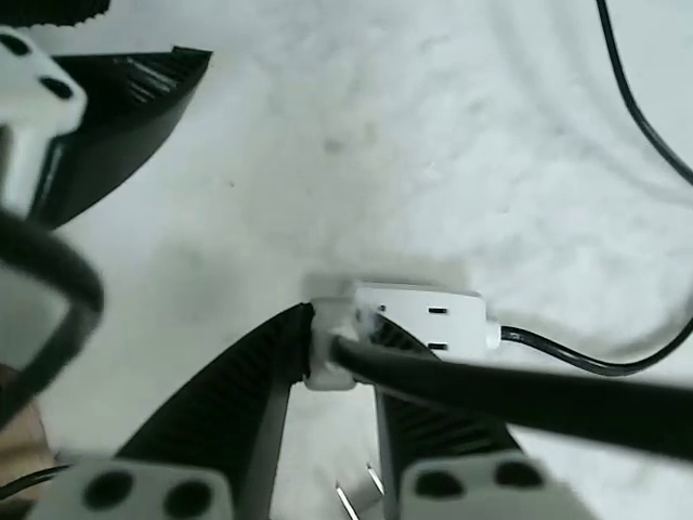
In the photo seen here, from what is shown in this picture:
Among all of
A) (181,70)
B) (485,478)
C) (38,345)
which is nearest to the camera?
(485,478)

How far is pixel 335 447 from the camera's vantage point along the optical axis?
0.173 metres

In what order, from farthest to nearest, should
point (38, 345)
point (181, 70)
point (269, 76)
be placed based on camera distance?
point (269, 76) > point (38, 345) > point (181, 70)

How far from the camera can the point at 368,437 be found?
0.174 meters

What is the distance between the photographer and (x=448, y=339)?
0.170 m

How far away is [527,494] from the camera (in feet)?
0.238

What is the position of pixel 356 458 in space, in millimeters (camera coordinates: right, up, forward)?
(0, -70, 173)

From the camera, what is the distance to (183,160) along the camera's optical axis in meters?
0.186

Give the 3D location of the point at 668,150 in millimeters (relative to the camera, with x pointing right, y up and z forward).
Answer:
(130, 46, 204)

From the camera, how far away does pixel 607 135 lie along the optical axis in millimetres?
203

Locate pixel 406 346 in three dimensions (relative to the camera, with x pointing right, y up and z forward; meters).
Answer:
(0.012, -0.021, 0.120)

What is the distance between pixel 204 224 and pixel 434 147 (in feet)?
0.311

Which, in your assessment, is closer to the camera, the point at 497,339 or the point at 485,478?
the point at 485,478

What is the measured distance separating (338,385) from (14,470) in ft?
0.389

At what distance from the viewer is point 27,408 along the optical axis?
165 mm

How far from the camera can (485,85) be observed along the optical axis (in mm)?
202

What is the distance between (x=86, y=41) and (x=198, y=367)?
13.4 centimetres

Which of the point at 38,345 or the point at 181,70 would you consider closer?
the point at 181,70

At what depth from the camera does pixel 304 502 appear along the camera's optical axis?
169 mm

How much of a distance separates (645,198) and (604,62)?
0.201 feet

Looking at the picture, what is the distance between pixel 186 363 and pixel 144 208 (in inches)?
2.33

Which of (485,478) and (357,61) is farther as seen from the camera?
(357,61)

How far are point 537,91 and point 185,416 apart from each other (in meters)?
0.184
